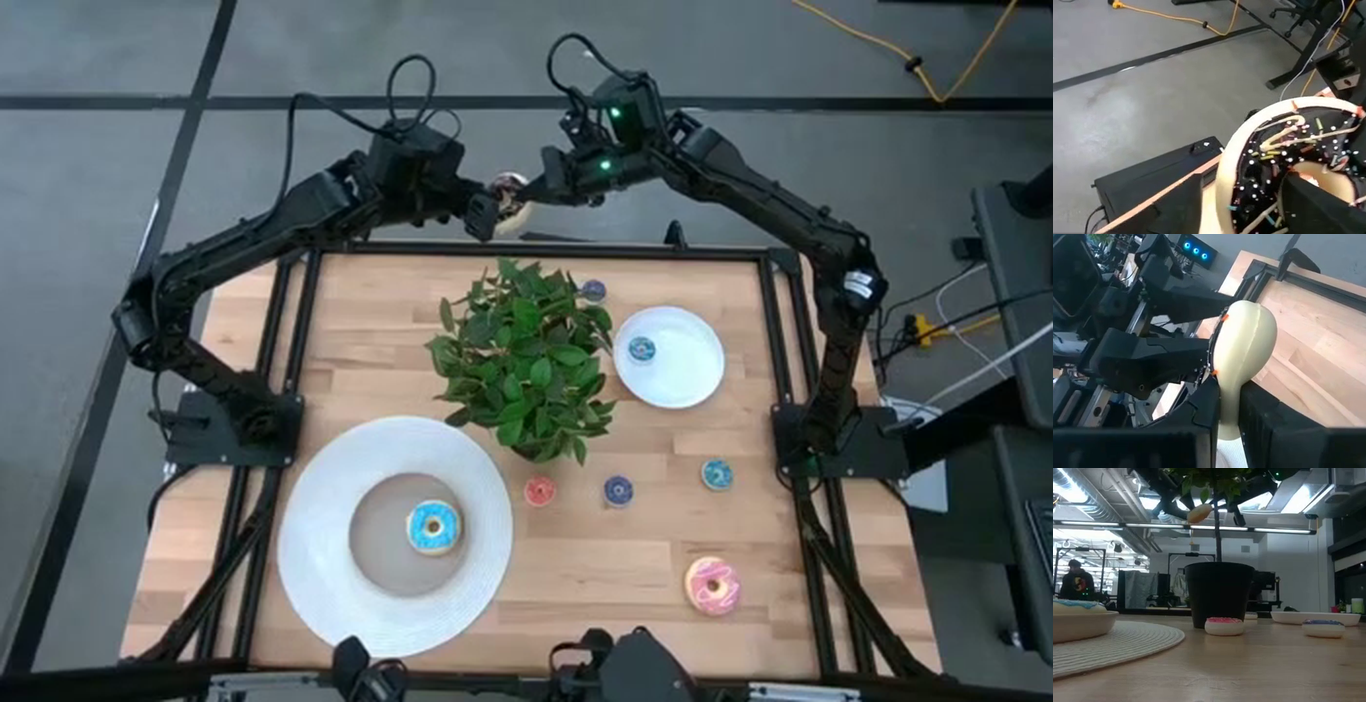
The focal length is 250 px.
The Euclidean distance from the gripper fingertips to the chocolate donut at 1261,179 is 0.008 meters.
